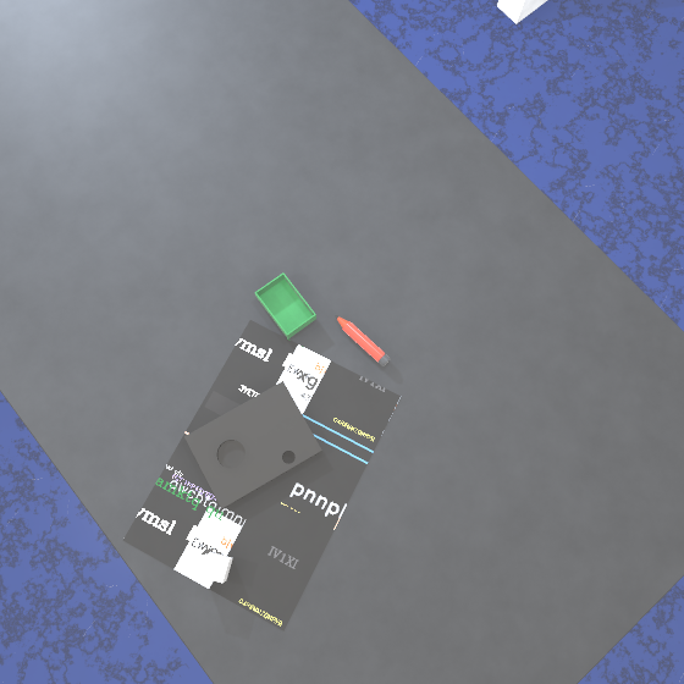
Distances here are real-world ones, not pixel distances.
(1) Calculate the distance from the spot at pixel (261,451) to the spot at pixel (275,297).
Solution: 26.2 centimeters.
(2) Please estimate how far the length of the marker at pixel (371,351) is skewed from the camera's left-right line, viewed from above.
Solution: 43 deg.
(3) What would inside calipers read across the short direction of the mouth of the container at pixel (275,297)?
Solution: 5.5 centimeters.
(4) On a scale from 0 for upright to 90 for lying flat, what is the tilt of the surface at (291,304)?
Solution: 90 deg.
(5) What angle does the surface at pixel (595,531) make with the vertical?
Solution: 90 deg.
